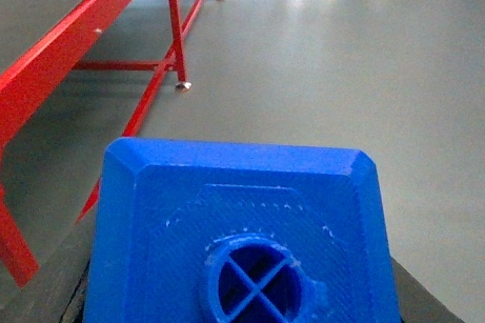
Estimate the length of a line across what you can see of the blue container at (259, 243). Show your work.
True size: about 4.5 cm
Endpoints: (95, 243), (386, 243)
Size in the image = 386 - 95 = 291 px
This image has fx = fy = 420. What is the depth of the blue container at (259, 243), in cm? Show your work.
Depth = focal length * true size / size in the image = 420 * 4.5 / 291 = 6.5 cm
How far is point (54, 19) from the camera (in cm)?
104.7
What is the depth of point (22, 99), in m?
0.835
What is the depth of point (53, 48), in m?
0.943
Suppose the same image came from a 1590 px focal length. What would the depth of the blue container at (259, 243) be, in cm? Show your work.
Depth = focal length * true size / size in the image = 1590 * 4.5 / 291 = 24.6 cm
